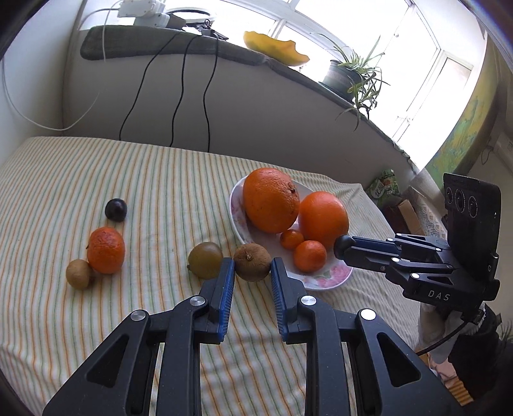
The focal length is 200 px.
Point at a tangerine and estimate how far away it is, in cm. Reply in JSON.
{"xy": [323, 218], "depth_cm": 21.3}
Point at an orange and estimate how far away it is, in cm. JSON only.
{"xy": [269, 194], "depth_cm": 18.7}
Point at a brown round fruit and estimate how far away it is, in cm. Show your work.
Pixel: (252, 259)
Edges: (249, 243), (256, 281)
Size in pixels = sqrt((256 - 249)^2 + (281 - 243)^2) = 39 px
True size: about 2.4 cm
Distance = focal length * true size / size in pixels = 200 * 2.4 / 39 = 12.3 cm
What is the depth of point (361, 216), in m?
0.386
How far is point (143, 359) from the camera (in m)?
0.047
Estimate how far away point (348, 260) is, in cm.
15.8
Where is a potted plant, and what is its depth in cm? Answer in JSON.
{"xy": [353, 69], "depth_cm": 39.0}
